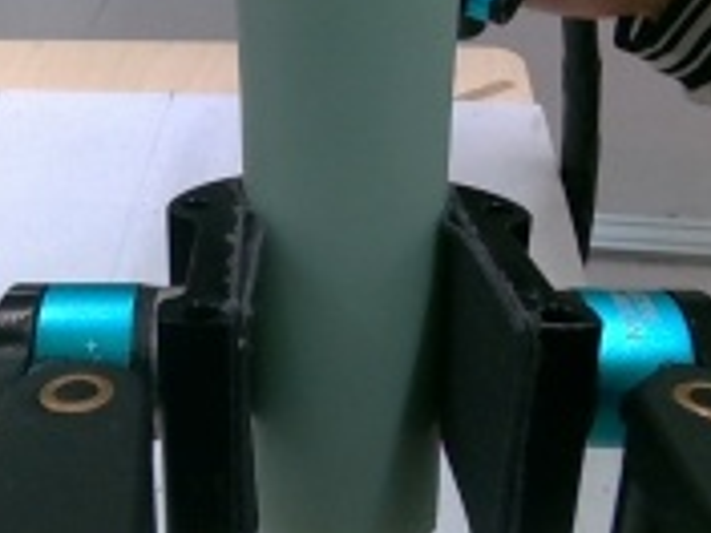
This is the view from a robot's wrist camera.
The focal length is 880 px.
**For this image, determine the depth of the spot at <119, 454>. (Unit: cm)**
6.5 centimeters.

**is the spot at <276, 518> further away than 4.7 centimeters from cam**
Yes.

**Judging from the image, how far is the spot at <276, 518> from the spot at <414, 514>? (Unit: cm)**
1.5 centimeters.

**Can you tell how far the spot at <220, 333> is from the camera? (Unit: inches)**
3.0 inches.

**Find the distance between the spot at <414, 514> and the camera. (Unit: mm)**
102 millimeters.

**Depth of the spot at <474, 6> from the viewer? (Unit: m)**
0.299 meters.

